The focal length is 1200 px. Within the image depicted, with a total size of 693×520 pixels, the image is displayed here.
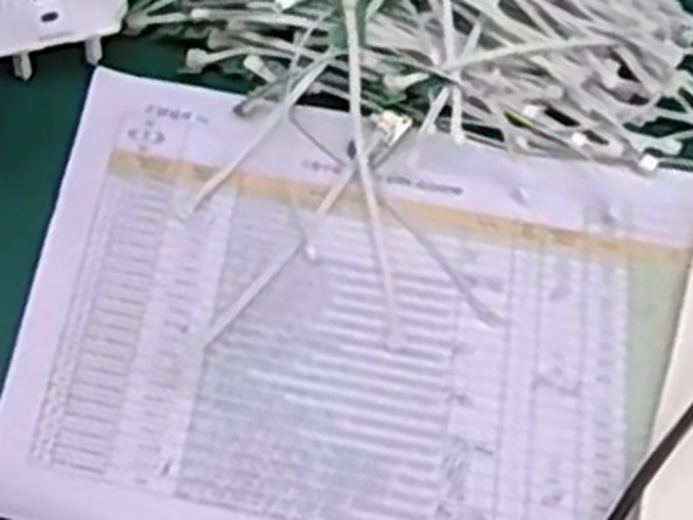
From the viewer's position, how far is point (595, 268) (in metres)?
0.530

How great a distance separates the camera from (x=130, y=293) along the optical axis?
19.48 inches

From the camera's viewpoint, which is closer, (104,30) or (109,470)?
(109,470)

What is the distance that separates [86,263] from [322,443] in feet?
0.400

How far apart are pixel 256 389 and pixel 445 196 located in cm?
12.3

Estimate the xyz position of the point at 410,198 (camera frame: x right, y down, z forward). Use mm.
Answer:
(26, -27, 534)

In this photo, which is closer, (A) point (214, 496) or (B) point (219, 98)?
(A) point (214, 496)

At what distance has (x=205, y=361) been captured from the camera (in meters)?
0.486

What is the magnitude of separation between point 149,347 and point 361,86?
5.81 inches

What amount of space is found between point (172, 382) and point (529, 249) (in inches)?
6.39

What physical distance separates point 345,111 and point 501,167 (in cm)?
7.0

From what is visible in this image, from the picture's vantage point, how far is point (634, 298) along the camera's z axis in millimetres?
524

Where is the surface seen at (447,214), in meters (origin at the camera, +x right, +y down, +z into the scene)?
(0.041, -0.020, 0.534)

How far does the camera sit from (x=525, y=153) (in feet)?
1.770

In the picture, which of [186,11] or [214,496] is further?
[186,11]

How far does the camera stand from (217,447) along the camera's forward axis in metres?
0.471

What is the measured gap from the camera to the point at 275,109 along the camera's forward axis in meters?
0.531

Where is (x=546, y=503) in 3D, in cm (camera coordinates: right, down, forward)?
(7.2, 9.0, 48.1)

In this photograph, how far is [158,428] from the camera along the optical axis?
470mm

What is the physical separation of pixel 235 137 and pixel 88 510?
0.576 feet

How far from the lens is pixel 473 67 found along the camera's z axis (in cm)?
53.8
